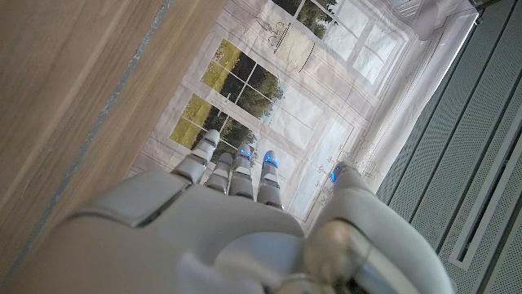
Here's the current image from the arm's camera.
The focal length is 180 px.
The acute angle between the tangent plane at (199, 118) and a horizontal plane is 89°.
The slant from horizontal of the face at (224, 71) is 89°.
